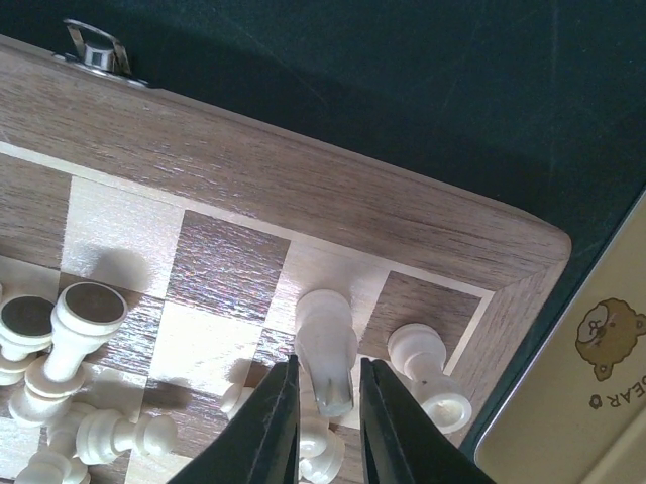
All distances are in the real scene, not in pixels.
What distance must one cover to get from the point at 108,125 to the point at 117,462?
11.6 centimetres

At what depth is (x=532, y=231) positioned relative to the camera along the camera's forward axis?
114 millimetres

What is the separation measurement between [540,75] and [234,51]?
0.310 feet

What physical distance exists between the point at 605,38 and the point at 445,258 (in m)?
0.083

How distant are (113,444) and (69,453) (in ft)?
0.043

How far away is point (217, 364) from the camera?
12.6 cm

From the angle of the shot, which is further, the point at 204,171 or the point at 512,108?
the point at 512,108

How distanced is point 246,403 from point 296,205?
5.6 cm

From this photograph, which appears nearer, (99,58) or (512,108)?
(99,58)

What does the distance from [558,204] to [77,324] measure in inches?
6.08

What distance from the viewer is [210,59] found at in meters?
0.117

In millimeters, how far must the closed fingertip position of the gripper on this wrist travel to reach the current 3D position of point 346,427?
52

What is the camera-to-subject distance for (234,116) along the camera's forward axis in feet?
0.359

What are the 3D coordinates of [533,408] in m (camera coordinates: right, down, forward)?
(0.083, 0.064, 0.151)

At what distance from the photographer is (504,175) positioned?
133 mm

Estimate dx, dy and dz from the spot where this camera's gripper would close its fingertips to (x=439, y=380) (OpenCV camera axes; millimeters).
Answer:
(28, 2, 4)

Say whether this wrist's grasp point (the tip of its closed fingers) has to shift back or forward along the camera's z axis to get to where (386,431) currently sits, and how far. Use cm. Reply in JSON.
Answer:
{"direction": "back", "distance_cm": 3.4}

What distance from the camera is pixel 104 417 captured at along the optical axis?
0.398 feet

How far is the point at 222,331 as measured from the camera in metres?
0.122

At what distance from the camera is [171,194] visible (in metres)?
0.107

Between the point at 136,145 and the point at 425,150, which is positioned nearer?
the point at 136,145

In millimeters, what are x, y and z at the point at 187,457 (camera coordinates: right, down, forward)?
(-47, 77, 140)

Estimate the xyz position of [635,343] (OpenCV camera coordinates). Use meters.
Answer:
(0.099, 0.031, 0.122)

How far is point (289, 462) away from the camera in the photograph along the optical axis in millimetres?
79

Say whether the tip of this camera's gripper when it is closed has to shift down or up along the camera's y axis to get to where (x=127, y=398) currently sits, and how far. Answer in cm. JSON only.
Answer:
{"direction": "down", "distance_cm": 1.8}
